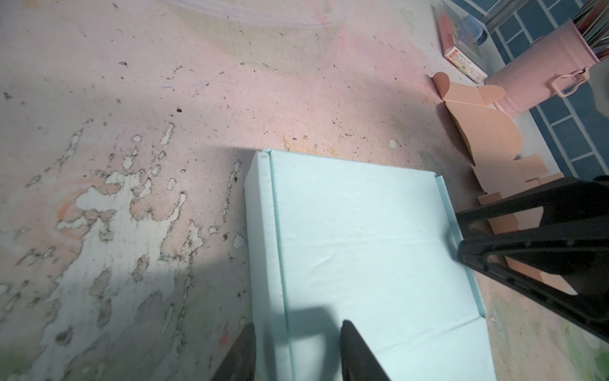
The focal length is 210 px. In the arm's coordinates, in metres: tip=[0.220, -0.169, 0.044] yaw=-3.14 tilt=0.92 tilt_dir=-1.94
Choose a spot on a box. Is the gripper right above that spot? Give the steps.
Box: at (362, 247)
Spot straight below the gripper: (294, 332)
Error right in the picture ≈ 0.040 m
Error up in the picture ≈ 0.037 m
Picture right, in the arm's axes = (cos(yaw), sin(yaw)) = (cos(-3.14), sin(-3.14)) = (-1.000, -0.002)
Picture up, in the arm's axes = (-sin(yaw), cos(yaw)) = (0.002, -1.000)
Move = error right · picture right + error up · picture up = 0.040 · (-1.000, -0.002) + 0.037 · (0.002, -1.000) = (-0.040, -0.037) m
Target = tip + move = (0.220, -0.169) + (-0.040, -0.037) = (0.180, -0.206) m
Length of the move = √((-0.040)² + (-0.037)²) = 0.054 m
Lined up (within 0.02 m)? 0.054 ≥ 0.02, so no
